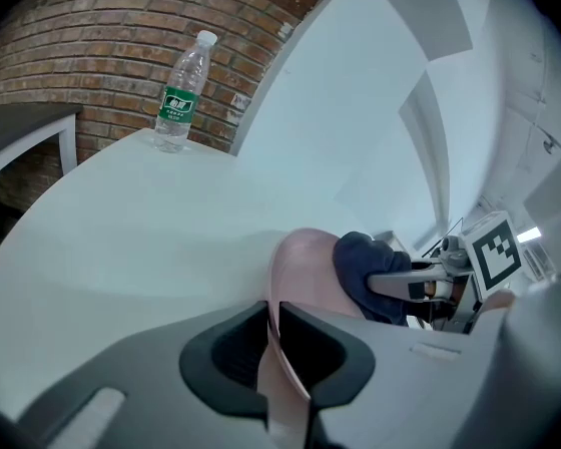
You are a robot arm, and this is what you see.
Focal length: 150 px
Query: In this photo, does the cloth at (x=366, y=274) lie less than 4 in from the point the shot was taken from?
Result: Nope.
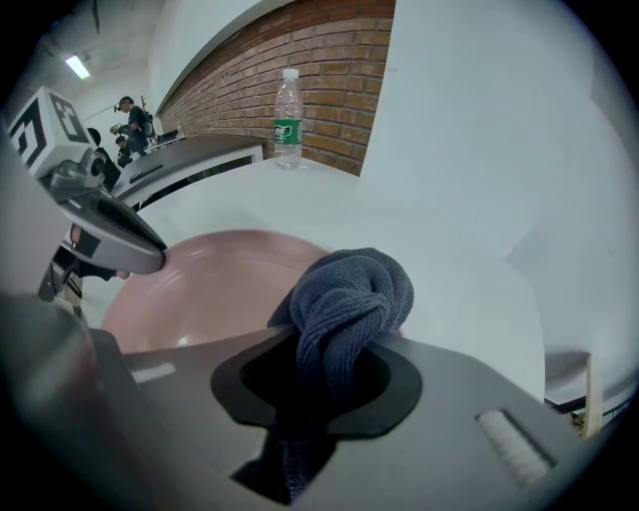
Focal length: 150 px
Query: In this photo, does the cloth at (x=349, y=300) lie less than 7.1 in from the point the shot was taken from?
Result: Yep.
